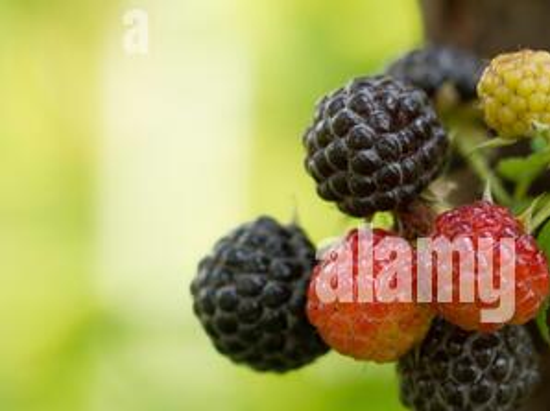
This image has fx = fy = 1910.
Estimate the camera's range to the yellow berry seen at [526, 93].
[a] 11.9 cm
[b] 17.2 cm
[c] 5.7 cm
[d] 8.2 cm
b
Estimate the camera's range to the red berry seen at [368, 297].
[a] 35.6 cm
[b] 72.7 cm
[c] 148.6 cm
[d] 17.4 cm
d
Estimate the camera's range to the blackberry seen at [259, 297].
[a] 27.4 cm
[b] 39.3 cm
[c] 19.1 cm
c
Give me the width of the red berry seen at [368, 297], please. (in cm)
1.2 cm
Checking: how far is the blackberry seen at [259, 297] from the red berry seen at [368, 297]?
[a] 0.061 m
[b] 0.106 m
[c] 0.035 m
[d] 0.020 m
d
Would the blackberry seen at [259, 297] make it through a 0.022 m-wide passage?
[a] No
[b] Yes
b
